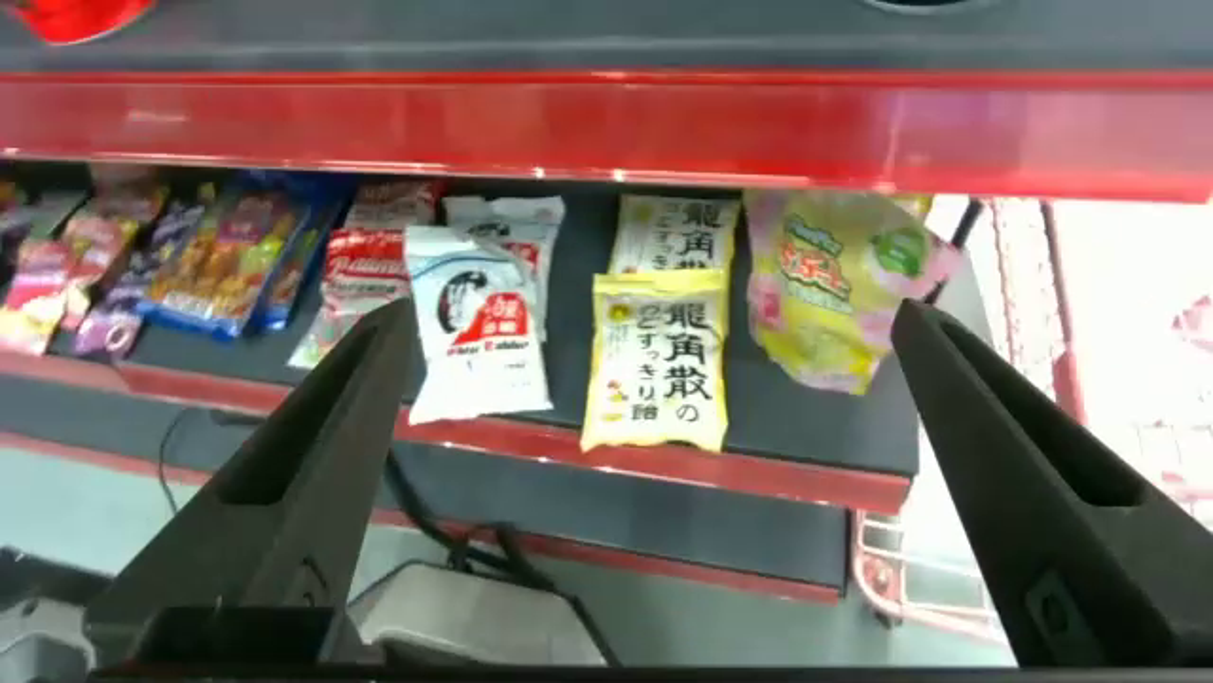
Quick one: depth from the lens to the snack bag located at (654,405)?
23.4 in
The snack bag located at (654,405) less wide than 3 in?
No
